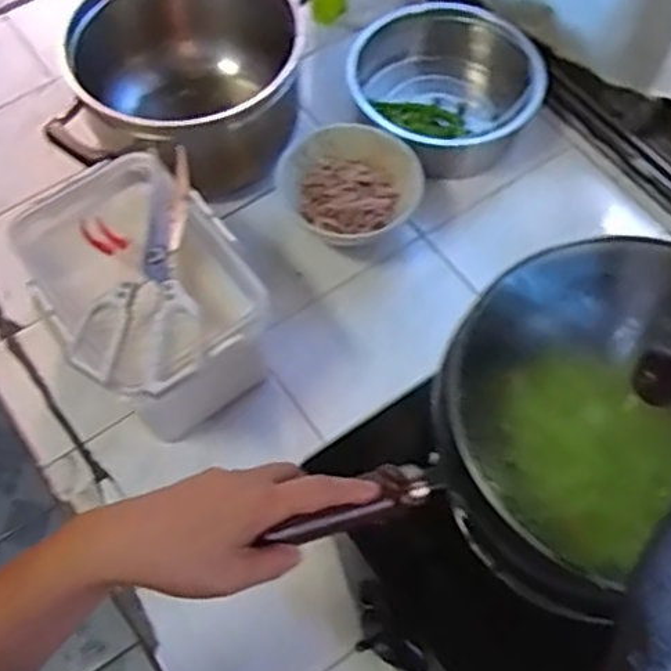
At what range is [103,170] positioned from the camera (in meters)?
0.74

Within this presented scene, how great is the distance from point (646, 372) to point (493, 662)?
311 mm

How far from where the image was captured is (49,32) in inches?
41.89

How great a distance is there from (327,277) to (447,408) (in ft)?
1.01

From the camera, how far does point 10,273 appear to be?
0.89 m

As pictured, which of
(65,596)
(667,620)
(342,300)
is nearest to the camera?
(667,620)

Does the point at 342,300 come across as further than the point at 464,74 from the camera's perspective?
No

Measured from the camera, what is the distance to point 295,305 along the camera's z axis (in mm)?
819

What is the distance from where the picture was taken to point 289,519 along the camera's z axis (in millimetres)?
468

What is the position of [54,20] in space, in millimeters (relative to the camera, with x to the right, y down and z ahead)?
(-370, -415, 1059)

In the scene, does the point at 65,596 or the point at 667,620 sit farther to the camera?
the point at 65,596

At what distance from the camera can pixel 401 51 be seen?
95.2 centimetres

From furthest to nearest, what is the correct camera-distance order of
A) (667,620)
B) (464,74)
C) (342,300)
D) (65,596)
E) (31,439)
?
(464,74) → (342,300) → (31,439) → (65,596) → (667,620)

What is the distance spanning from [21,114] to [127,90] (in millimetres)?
130

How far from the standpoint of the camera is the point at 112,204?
760 millimetres

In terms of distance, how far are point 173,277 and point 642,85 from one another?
0.51 metres

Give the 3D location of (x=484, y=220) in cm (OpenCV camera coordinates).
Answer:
(16.6, -12.8, 89.8)

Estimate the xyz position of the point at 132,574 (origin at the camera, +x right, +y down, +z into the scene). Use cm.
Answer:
(-10.5, 12.3, 41.3)

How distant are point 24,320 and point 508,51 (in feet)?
1.99

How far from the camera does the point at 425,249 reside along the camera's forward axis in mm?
874

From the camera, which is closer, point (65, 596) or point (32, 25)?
point (65, 596)

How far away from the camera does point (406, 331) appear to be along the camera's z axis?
0.88 metres

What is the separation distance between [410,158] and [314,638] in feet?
1.57
